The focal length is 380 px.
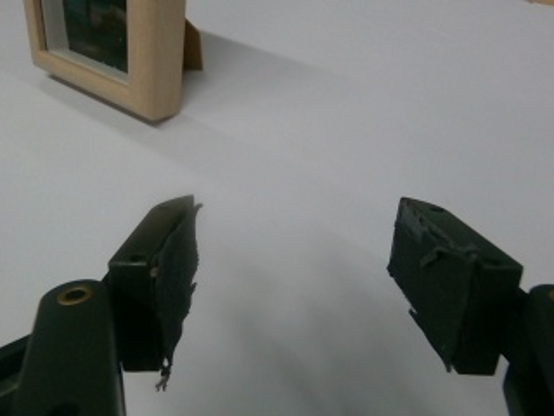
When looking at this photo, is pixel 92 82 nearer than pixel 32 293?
No

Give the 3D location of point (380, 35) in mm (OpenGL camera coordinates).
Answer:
(79, 134, -295)

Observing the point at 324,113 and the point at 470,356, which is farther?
the point at 324,113

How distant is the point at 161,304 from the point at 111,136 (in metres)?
0.186

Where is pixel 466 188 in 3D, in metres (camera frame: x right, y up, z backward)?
(0.096, 0.010, -0.197)

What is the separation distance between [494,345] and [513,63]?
0.262 metres

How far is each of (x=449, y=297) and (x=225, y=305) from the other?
10.2 cm

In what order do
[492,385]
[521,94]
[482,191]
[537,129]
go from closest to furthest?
[492,385] → [482,191] → [537,129] → [521,94]

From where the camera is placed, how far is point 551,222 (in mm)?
183

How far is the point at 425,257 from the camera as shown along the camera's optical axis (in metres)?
0.083

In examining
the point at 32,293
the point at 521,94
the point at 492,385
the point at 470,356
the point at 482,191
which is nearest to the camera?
the point at 470,356

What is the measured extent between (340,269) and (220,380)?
68 millimetres

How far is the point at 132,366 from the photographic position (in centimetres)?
7.4

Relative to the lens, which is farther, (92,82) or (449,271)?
(92,82)

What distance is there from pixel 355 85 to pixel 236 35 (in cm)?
11.2

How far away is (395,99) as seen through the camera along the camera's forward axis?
0.244 meters

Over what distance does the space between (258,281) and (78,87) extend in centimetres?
20.2

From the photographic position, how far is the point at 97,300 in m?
0.063

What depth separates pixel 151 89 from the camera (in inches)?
8.35

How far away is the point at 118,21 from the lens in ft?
0.695

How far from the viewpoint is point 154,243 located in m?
0.073

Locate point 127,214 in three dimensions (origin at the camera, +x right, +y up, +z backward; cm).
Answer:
(-7.7, -0.3, -18.9)

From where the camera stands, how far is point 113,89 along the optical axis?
22.2cm
